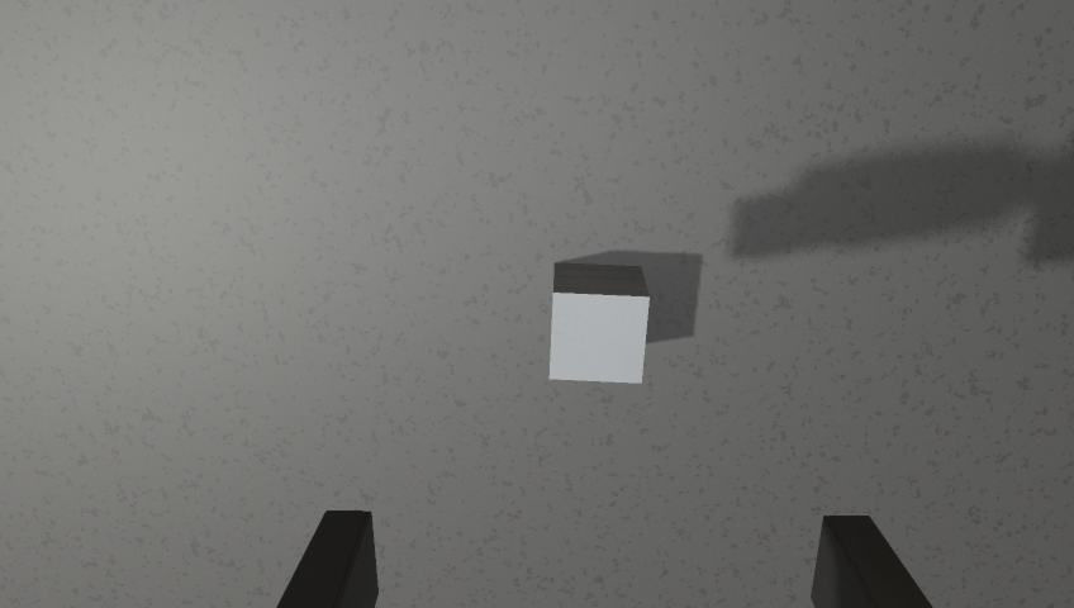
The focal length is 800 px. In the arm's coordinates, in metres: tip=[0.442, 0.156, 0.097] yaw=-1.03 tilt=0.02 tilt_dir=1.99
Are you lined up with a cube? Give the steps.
Cube: at (598, 323)
Spot straight below the gripper: (583, 324)
Offset right in the picture: about 0.005 m
Offset up in the picture: about 0.001 m
Picture right, in the arm's axes = (cos(yaw), sin(yaw)) = (cos(-1.03), sin(-1.03)) = (0.515, -0.857)
Picture up, in the arm's axes = (-sin(yaw), cos(yaw)) = (0.857, 0.515)
Move = offset right * picture right + offset up * picture up = 0.005 * (0.515, -0.857) + 0.001 * (0.857, 0.515) = (0.003, -0.004) m
Goal = tip + move = (0.442, 0.156) + (0.003, -0.004) = (0.445, 0.152) m
Length of the move = sqrt(0.003^2 + (-0.004)^2) = 0.005 m
Lined up (within 0.02 m)? 0.005 < 0.02, so yes
